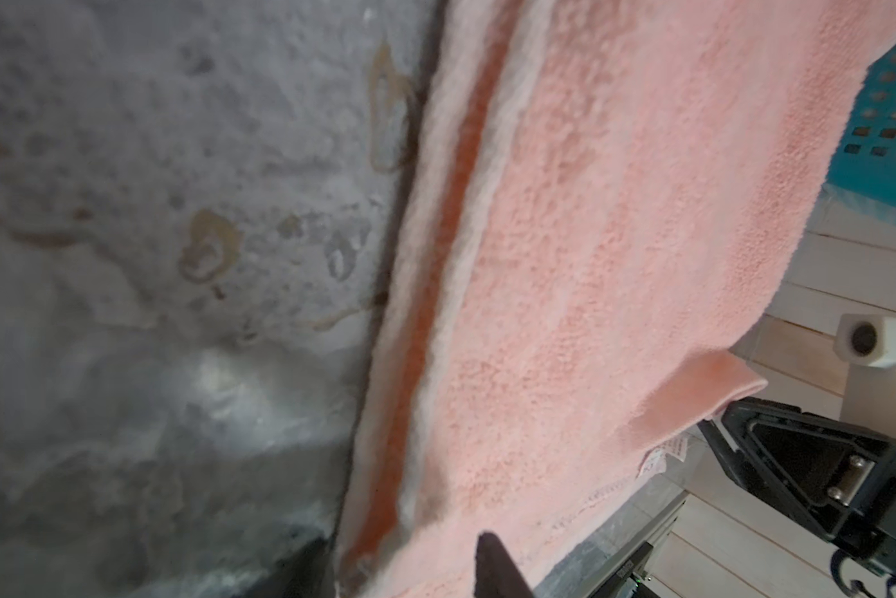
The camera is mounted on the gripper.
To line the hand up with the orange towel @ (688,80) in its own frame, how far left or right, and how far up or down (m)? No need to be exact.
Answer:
Move 0.06 metres to the right and 0.09 metres up.
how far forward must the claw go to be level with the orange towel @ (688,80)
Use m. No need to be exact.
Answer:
I'd say 0.04 metres.
